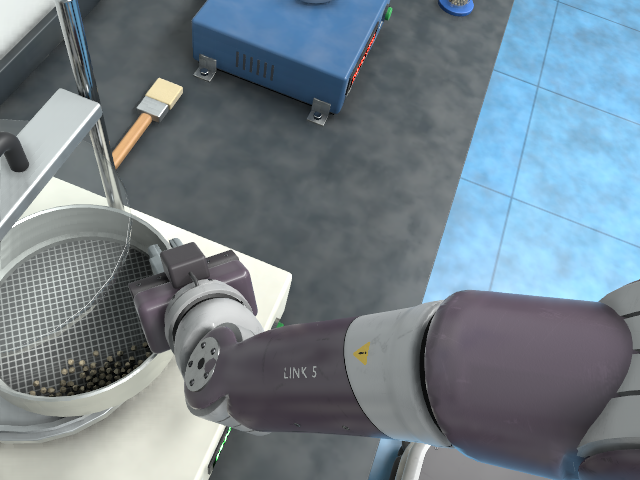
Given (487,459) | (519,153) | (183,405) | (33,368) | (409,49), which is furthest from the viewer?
(519,153)

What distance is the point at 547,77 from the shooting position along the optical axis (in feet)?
7.95

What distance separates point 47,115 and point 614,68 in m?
2.57

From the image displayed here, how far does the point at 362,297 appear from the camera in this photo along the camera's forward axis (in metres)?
0.82

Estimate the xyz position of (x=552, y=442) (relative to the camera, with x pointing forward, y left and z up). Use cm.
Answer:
(22.9, -8.9, -7.8)

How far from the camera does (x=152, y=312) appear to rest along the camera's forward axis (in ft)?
1.56

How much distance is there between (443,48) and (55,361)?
0.87 meters

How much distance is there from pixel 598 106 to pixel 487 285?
1026 millimetres

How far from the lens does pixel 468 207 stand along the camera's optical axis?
6.615ft

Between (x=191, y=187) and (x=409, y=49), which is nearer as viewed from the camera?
(x=191, y=187)

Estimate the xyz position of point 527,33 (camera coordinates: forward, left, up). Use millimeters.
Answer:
(2549, -884, 880)

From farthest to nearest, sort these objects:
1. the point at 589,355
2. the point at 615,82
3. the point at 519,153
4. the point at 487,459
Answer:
1. the point at 615,82
2. the point at 519,153
3. the point at 487,459
4. the point at 589,355

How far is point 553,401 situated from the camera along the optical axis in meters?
0.23

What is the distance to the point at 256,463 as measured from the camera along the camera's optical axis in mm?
689

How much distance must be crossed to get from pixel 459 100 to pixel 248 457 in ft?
2.27

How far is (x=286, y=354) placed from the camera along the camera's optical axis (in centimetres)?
33.6

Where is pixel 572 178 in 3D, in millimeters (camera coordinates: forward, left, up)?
(2157, -910, 222)

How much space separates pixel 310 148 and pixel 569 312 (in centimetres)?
72.7

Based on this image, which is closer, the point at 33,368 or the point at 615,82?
the point at 33,368

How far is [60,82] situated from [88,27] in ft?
0.43

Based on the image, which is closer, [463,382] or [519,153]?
[463,382]

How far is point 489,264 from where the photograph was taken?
1.91 m

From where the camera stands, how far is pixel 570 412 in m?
0.22
